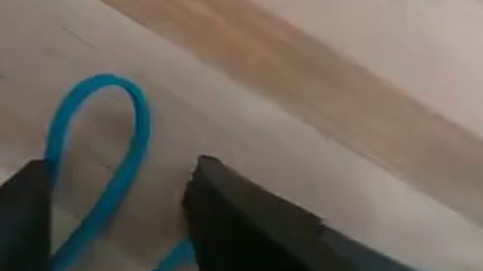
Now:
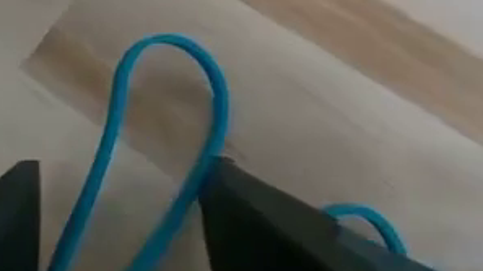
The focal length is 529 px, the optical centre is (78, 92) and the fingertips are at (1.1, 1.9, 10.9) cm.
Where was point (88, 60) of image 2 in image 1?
out of view
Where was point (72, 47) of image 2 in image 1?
out of view
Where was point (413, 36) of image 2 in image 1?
[287, 41]
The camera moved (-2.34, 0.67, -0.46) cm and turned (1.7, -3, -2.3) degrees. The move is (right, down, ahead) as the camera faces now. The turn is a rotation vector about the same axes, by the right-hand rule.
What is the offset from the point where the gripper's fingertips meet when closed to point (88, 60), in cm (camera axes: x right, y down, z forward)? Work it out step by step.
In image 1: out of view, so can't triangulate
Estimated depth ≈ 12.5 cm
Right of the camera = (x - centre x) * depth / focal length = (88 - 78) * 12.5 / 529 = 0.2 cm
Down from the camera = (y - centre y) * depth / focal length = (60 - 92) * 12.5 / 529 = -0.8 cm
Offset = (right, down, depth) - fingertips = (0.2, -0.8, 12.5) - (1.1, 1.9, 10.9) = (-0.9, -2.7, 1.6) cm
If I closed now, would that point be between the fingertips? no
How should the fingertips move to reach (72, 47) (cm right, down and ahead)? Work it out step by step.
In image 1: out of view, so can't triangulate
Estimated depth ≈ 12.7 cm
Right of the camera = (x - centre x) * depth / focal length = (72 - 78) * 12.7 / 529 = -0.1 cm
Down from the camera = (y - centre y) * depth / focal length = (47 - 92) * 12.7 / 529 = -1.1 cm
Offset = (right, down, depth) - fingertips = (-0.1, -1.1, 12.7) - (1.1, 1.9, 10.9) = (-1.2, -3.0, 1.8) cm
If I closed now, would that point be between the fingertips? no
